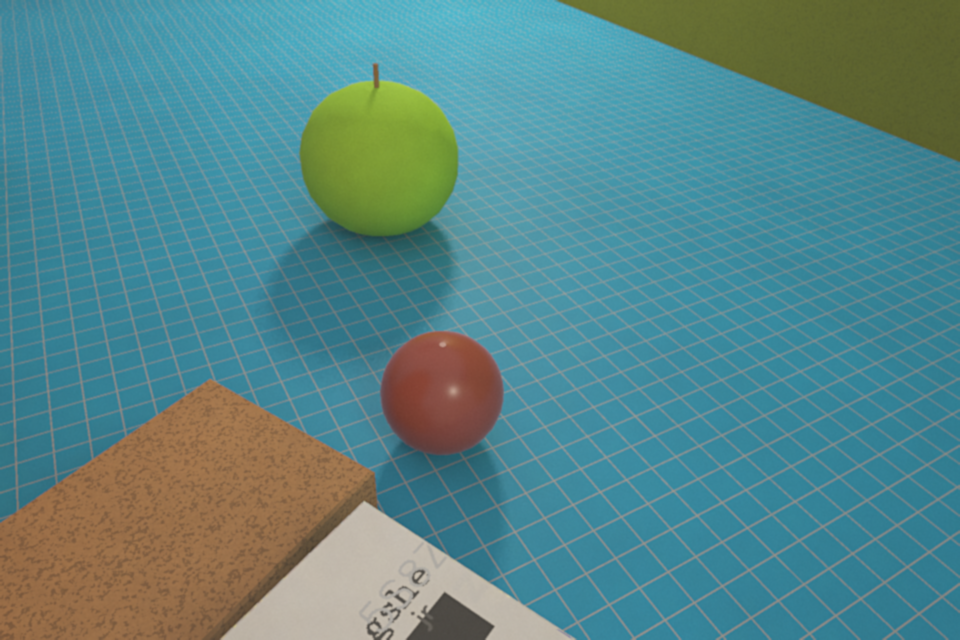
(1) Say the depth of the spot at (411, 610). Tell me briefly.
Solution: It's 11.9 cm away.
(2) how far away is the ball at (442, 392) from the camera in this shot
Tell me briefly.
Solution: Maybe 20.0 cm.
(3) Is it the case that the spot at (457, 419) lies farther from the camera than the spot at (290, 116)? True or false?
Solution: False.
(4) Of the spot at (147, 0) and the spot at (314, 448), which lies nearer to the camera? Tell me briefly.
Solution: Should be the spot at (314, 448).
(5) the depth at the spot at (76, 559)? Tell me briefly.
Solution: Looks like 15.3 cm.
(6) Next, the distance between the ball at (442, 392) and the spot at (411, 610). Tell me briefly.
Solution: They're about 8.7 cm apart.
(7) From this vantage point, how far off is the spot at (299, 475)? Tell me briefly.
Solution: Roughly 17.4 cm.
